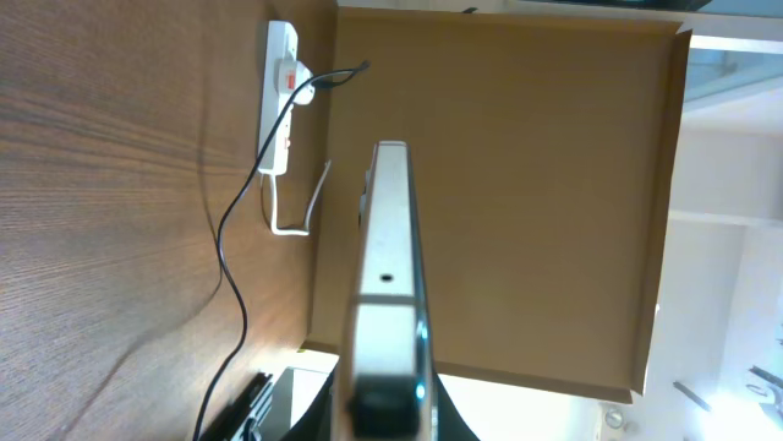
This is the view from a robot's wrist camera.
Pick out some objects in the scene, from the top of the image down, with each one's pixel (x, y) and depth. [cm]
white power strip: [282, 39], 52.9 cm
white power plug: [283, 75], 51.8 cm
brown cardboard panel: [542, 148], 91.6 cm

